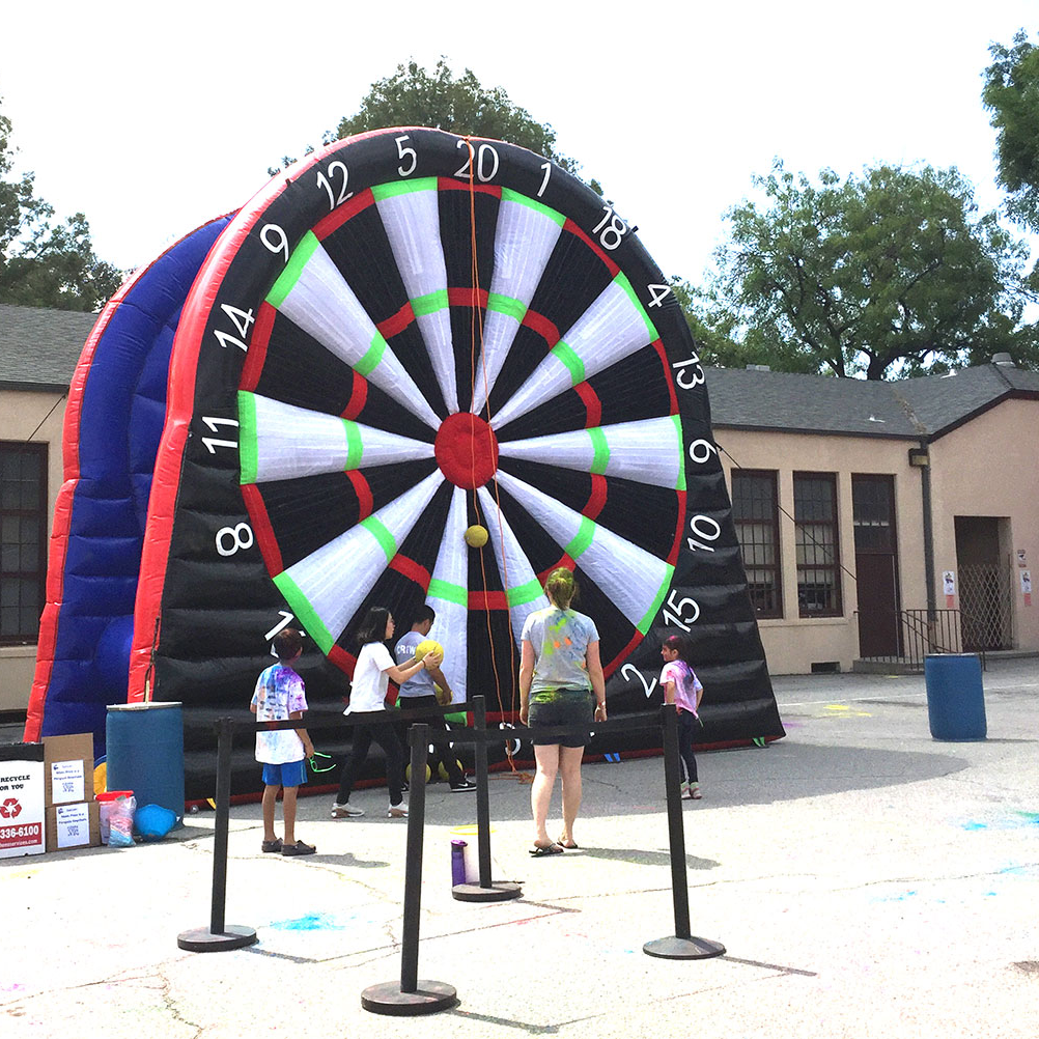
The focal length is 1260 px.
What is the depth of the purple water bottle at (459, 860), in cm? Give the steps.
Endpoints: (458, 838), (459, 885)
Real size ≈ 23.9 cm
Size in pixels = √((459 − 458)² + (885 − 838)²) = 47 px
Depth = focal length × real size ÷ size in pixels = 1260 × 23.9 ÷ 47 = 640.7 cm
